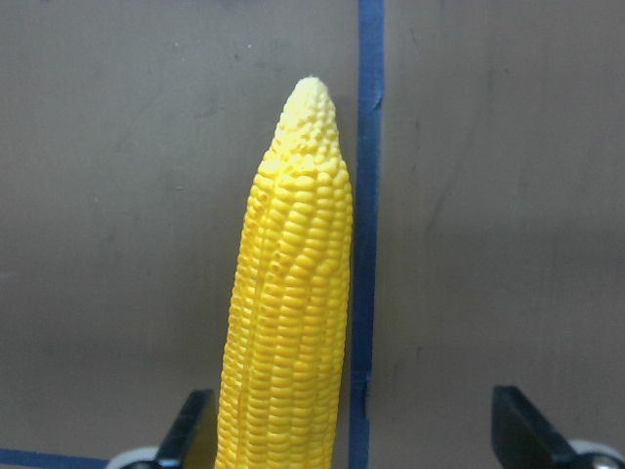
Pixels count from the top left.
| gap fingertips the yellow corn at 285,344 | 1.2 inches. |
